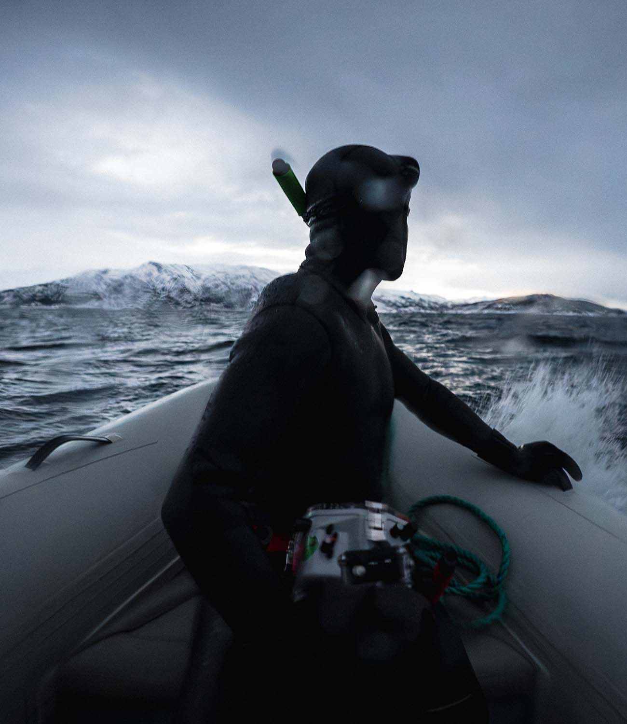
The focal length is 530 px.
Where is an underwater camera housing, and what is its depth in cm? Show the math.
Pixel: (350, 545)
Opposite edges: (287, 551), (413, 534)
Size in pixels = sqrt((413 - 287)**2 + (551 - 534)**2) = 127 px
Actual size ~ 21.5 cm
Distance = focal length * actual size / size in pixels = 530 * 21.5 / 127 = 89.7 cm
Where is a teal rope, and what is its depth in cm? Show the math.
Pixel: (465, 560)
Opposite edges: (423, 498), (501, 615)
Size in pixels = sqrt((501 - 423)**2 + (615 - 498)**2) = 141 px
Actual size ~ 31.5 cm
Distance = focal length * actual size / size in pixels = 530 * 31.5 / 141 = 118.4 cm
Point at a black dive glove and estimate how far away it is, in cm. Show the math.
Pixel: (531, 461)
Opposite edges: (483, 447), (581, 476)
Size in pixels = sqrt((581 - 483)**2 + (476 - 447)**2) = 102 px
Actual size ~ 27.1 cm
Distance = focal length * actual size / size in pixels = 530 * 27.1 / 102 = 140.8 cm
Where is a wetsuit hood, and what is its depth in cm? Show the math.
Pixel: (358, 211)
Opposite edges: (345, 284), (371, 146)
Size in pixels = sqrt((371 - 345)**2 + (284 - 146)**2) = 140 px
Actual size ~ 28.8 cm
Distance = focal length * actual size / size in pixels = 530 * 28.8 / 140 = 109.0 cm
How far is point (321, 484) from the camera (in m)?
1.08
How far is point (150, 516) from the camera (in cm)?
144.3
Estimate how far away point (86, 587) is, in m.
1.19
